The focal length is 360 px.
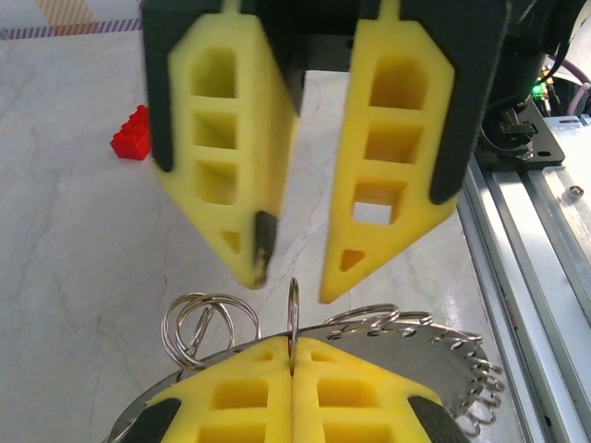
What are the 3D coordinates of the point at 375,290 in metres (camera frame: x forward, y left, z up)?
(0.264, -0.062, -0.049)

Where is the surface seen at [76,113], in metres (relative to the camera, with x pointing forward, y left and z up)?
(0.443, 0.264, 0.135)

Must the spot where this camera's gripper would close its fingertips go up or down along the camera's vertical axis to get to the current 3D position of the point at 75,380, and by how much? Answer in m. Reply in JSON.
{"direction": "down", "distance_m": 0.072}

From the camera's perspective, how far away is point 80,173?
372 mm

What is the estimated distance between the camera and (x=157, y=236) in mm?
313

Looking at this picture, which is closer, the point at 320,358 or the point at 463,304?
the point at 320,358

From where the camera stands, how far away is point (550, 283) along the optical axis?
25.4 cm

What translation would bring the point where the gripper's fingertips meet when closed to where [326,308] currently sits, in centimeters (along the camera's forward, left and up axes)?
(16.6, -2.5, -2.6)

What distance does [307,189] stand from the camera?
0.330 metres

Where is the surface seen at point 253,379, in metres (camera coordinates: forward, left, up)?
(0.071, 0.007, -0.031)

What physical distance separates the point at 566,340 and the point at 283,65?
25.3cm

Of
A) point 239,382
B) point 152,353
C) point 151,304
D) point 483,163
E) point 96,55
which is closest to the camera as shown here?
point 239,382

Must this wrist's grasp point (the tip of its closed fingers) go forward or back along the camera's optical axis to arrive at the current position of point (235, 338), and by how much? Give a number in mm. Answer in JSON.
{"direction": "forward", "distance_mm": 159}

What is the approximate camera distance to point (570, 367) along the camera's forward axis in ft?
0.724

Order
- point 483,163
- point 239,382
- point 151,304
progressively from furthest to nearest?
point 483,163, point 151,304, point 239,382

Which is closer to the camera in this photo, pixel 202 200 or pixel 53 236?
pixel 202 200

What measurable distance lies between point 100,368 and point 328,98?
34.0 cm

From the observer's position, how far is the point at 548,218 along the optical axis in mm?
287

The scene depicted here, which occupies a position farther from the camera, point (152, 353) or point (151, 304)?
point (151, 304)

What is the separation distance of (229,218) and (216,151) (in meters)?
0.016

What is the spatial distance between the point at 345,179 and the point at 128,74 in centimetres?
51.0

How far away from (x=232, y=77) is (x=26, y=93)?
0.542m

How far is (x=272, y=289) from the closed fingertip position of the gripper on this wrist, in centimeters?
18.0

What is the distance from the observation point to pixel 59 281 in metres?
0.294

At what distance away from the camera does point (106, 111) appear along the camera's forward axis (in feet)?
1.437

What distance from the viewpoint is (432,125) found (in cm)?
7.1

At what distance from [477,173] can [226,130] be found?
29.8cm
